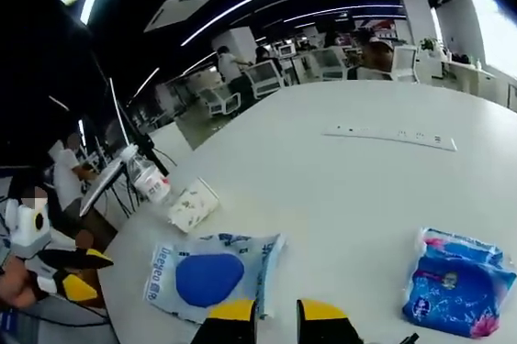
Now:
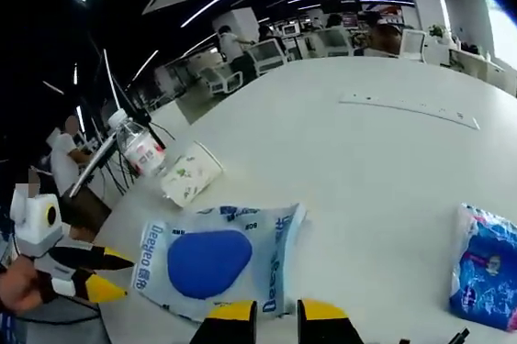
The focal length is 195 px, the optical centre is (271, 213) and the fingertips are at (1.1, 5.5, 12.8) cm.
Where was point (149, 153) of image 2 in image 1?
[157, 185]
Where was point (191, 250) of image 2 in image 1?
[195, 269]
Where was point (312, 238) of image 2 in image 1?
[292, 261]
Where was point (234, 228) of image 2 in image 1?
[230, 252]
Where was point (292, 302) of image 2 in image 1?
[271, 316]
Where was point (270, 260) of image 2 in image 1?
[257, 278]
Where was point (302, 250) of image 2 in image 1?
[283, 271]
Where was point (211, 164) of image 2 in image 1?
[210, 197]
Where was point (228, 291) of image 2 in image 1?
[224, 301]
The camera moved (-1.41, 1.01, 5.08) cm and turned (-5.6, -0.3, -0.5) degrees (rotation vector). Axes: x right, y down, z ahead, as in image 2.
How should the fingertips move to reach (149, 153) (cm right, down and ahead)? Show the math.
Same point in image 1: (157, 185)
Lens distortion: too large to triangulate
Estimated depth ≈ 23.8 cm
Right of the camera ≈ -18.1 cm
Down from the camera ≈ -9.0 cm
From the fingertips = (right, down, depth) − fingertips = (-18.1, -9.0, 23.8) − (1.1, 5.5, 12.8) = (-19.2, -14.5, 11.0) cm
Between the fingers? no
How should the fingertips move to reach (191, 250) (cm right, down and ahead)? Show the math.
Same point in image 1: (195, 269)
Lens distortion: small
Corrected for the turn = (195, 269) rotated by (5.6, 0.3, 0.5) degrees = (197, 248)
Disparity in x = 197 − 191 = 6 px, too small to triangulate
Estimated depth ≈ 19.4 cm
Right of the camera ≈ -8.6 cm
Down from the camera ≈ 4.0 cm
From the fingertips = (right, down, depth) − fingertips = (-8.6, 4.0, 19.4) − (1.1, 5.5, 12.8) = (-9.7, -1.5, 6.6) cm
Between the fingers? no
